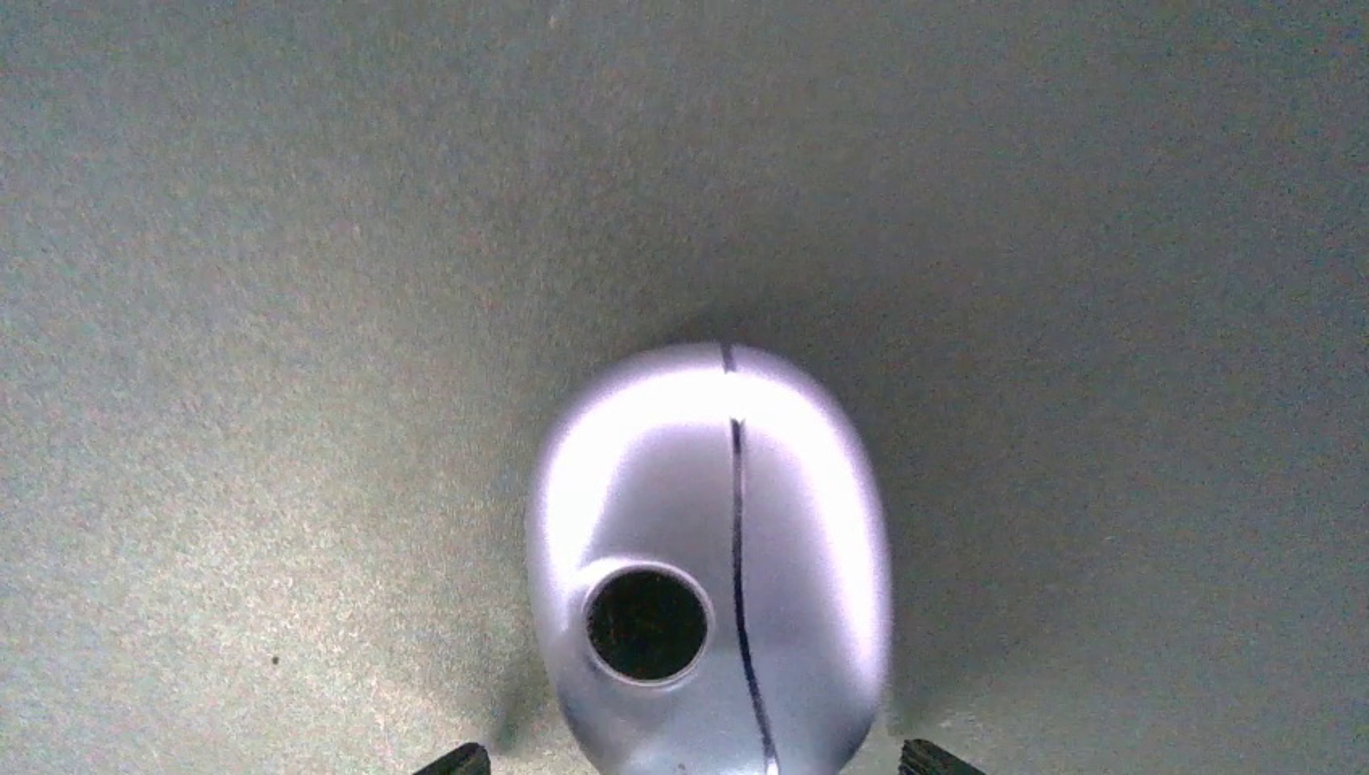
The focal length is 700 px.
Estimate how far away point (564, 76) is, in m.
0.10
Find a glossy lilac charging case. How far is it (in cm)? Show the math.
Location: (711, 549)
Edge pixels: (528, 558), (890, 558)
Apparent size = 890 - 528 = 362 px
Real size ~ 5.3 cm
Depth = focal length * real size / apparent size = 700 * 5.3 / 362 = 10.2 cm
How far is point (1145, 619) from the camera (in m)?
0.12
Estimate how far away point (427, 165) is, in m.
0.10
